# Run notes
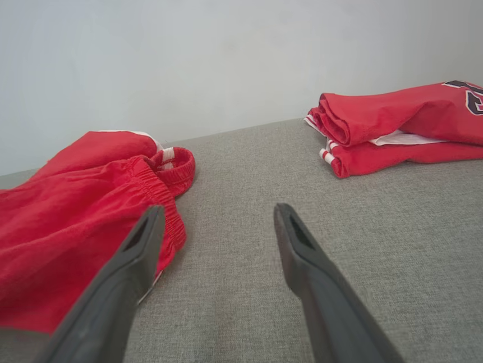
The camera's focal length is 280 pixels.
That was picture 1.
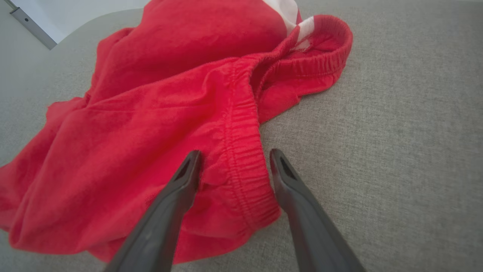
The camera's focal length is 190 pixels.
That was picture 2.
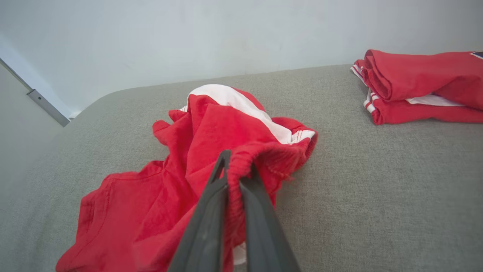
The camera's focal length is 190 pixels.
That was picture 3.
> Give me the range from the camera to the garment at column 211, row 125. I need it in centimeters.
21.2 cm
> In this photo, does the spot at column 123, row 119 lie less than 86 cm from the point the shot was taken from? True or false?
true
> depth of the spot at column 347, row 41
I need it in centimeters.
45.7 cm
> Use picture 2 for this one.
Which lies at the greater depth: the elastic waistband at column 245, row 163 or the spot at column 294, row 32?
the spot at column 294, row 32
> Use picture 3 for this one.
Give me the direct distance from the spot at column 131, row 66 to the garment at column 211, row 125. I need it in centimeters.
63.8 cm
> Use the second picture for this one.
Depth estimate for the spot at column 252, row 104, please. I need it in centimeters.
10.1 cm
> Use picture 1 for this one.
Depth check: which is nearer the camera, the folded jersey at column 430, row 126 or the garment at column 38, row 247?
the garment
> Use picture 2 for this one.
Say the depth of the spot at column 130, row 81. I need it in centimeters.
12.1 cm
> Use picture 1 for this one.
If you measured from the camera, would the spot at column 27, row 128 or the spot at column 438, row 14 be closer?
the spot at column 438, row 14
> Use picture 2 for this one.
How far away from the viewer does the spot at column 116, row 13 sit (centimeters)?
36.4 cm
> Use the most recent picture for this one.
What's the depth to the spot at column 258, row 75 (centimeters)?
41.5 cm
